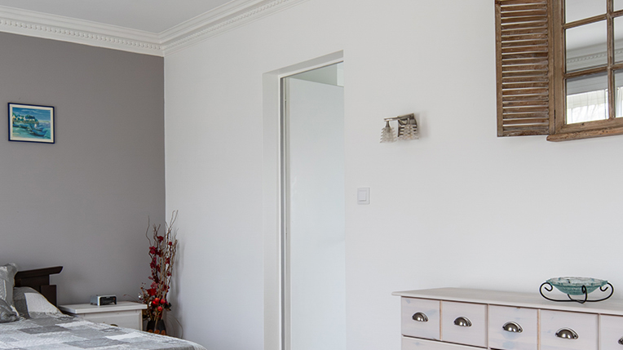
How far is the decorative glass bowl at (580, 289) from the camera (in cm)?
300.0
